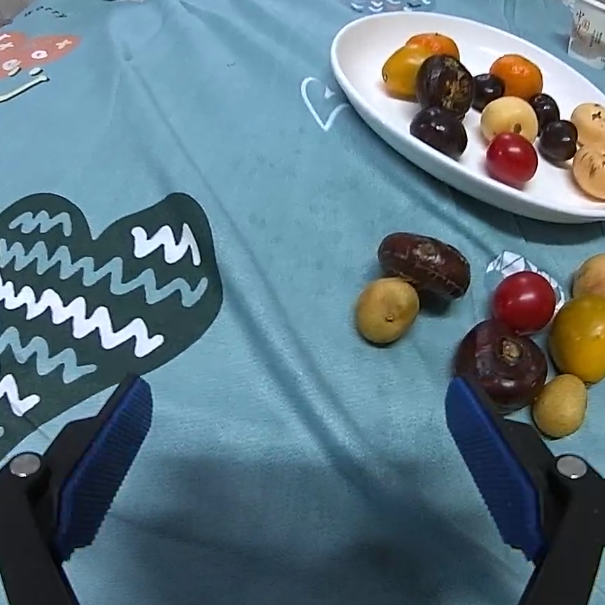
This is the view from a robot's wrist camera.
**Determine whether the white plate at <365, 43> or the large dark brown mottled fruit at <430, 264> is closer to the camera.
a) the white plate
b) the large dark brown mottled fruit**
b) the large dark brown mottled fruit

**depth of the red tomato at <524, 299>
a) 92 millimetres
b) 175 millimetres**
b) 175 millimetres

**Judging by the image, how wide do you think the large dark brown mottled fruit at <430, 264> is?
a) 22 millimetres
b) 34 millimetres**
a) 22 millimetres

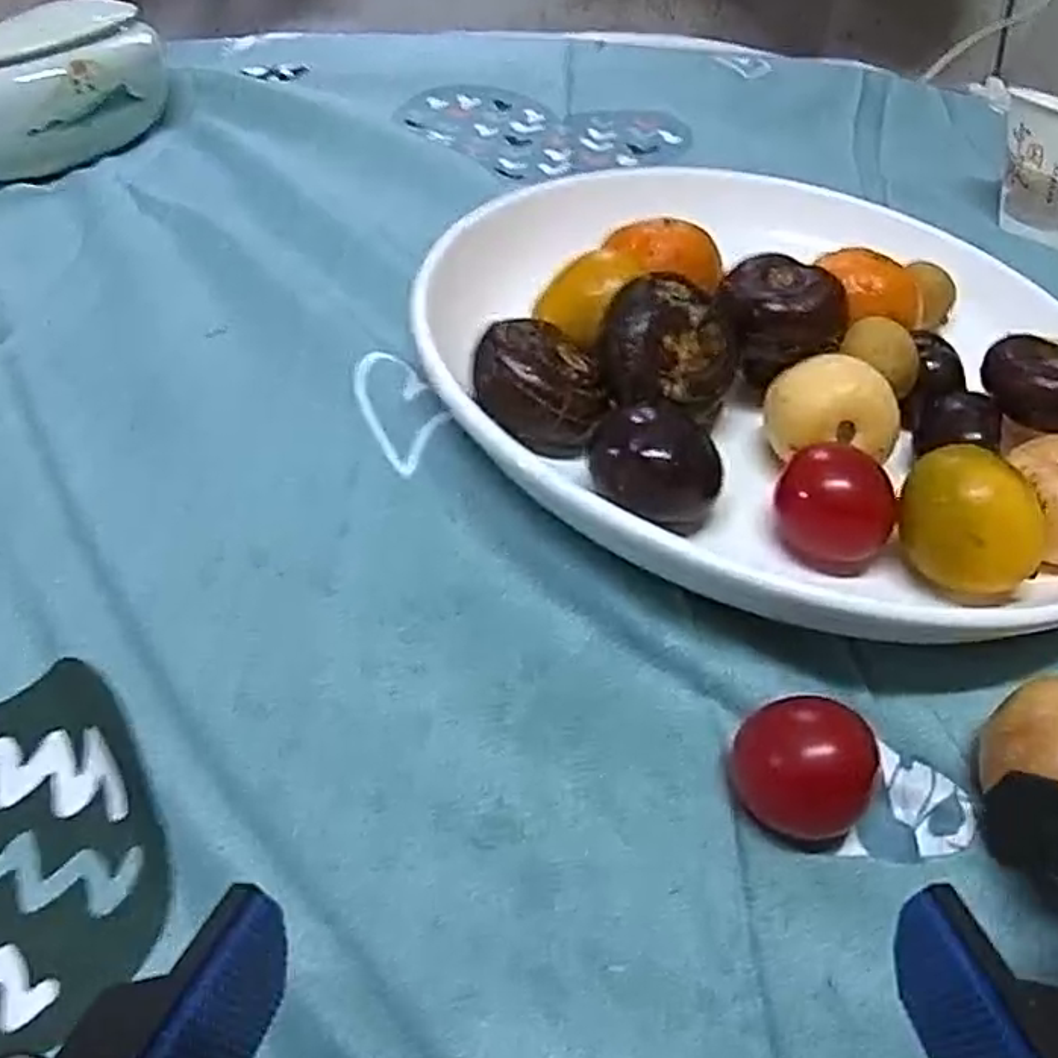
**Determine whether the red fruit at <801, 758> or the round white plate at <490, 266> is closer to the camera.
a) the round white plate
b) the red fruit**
b) the red fruit

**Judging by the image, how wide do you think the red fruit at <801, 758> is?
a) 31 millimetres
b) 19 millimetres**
a) 31 millimetres

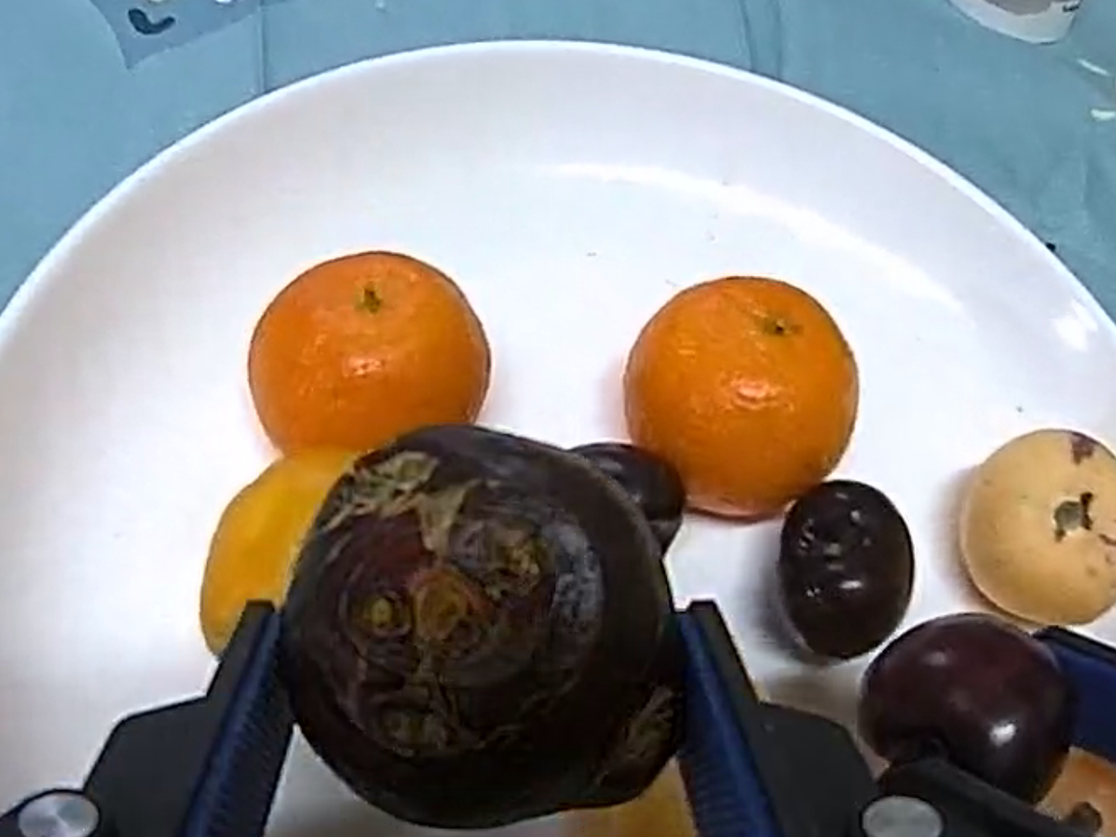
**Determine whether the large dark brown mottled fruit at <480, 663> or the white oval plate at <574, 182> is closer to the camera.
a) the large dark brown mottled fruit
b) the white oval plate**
a) the large dark brown mottled fruit

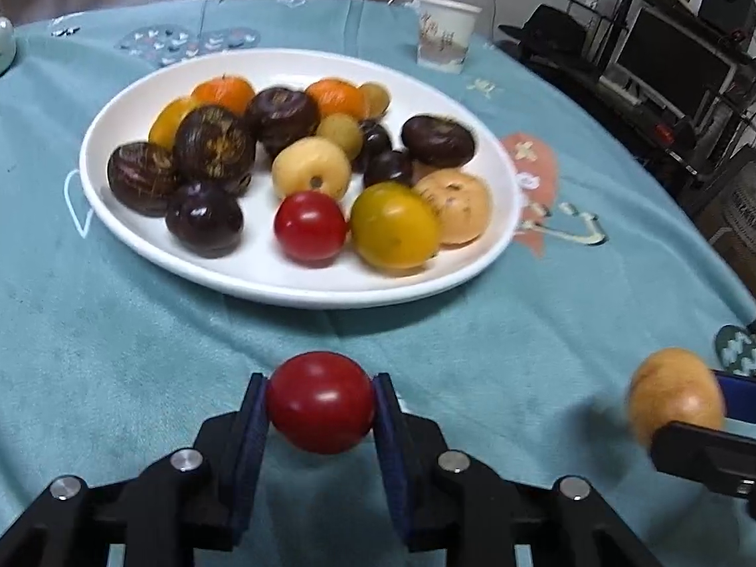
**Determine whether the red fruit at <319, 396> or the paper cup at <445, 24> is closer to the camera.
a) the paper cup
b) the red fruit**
b) the red fruit

